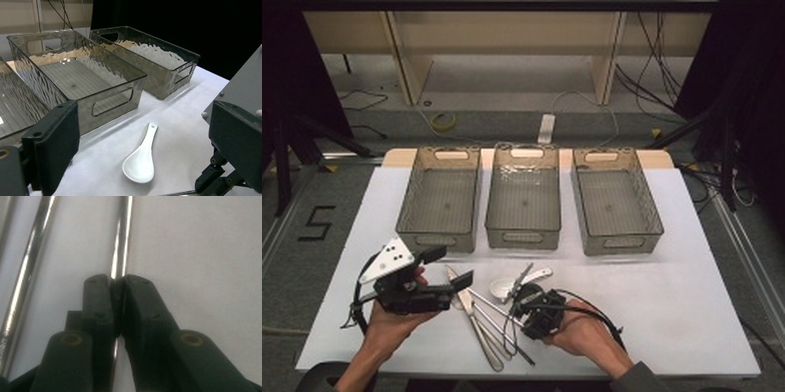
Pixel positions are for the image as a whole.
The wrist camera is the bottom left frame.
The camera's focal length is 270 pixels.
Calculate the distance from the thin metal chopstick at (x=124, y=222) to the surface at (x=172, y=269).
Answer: Around 2.8 cm.
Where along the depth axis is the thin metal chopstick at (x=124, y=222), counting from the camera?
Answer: Around 11.0 cm.
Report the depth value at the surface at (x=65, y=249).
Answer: Around 10.9 cm.
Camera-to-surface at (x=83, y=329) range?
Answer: Around 7.2 cm.
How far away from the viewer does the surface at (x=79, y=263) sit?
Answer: Around 11.0 cm.
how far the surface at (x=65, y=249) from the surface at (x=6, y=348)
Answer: Around 4.9 cm.
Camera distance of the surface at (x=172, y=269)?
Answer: Around 11.4 cm.
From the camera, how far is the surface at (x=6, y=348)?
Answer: Around 10.9 cm.
